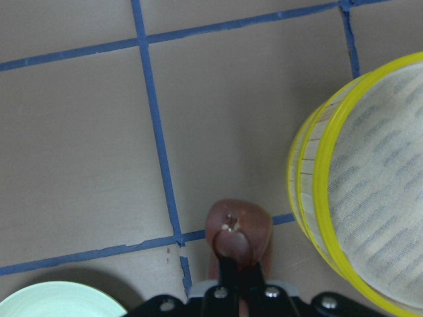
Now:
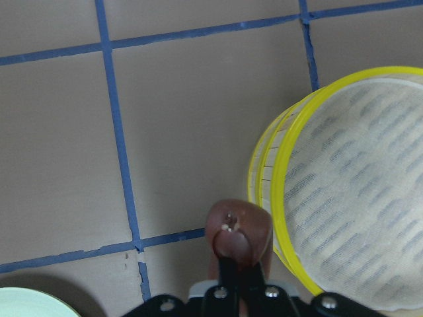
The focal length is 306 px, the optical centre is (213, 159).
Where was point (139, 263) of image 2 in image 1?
[181, 258]
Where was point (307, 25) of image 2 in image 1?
[347, 12]
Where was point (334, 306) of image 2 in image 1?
on the gripper
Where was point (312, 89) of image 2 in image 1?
[353, 78]
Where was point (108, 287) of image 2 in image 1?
[151, 281]
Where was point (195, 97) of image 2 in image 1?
[233, 90]
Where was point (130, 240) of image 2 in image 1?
[171, 234]
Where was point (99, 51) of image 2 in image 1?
[136, 46]
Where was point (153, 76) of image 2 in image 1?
[190, 71]
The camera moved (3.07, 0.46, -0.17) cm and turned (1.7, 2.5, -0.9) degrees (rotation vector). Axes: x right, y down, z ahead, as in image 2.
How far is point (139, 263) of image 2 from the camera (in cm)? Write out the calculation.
Same point in image 1: (181, 258)
Lens distortion: small
Without the rotation = (181, 258) rotated by (-1.7, -2.5, 0.9) degrees = (165, 268)
Parallax in x = 165 - 139 = 26 px
Pixels from centre = 165 - 213 = -48 px
Depth = (focal length · move right - pixels from centre · move ahead) / parallax = (306 · 3.07 - (-48) · (-0.17)) / 26 = (939.42 - 8.16) / 26 = 931.26 / 26 = 35.8 cm
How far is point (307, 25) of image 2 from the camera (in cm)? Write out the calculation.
Same point in image 1: (347, 12)
Lens distortion: small
Without the rotation = (347, 12) rotated by (-1.7, -2.5, 0.9) degrees = (332, 27)
Parallax in x = 332 - 307 = 25 px
Pixels from centre = 332 - 213 = 119 px
Depth = (focal length · move right - pixels from centre · move ahead) / parallax = (306 · 3.07 - 119 · (-0.17)) / 25 = (939.42 - (-20.23)) / 25 = 959.65 / 25 = 38.4 cm
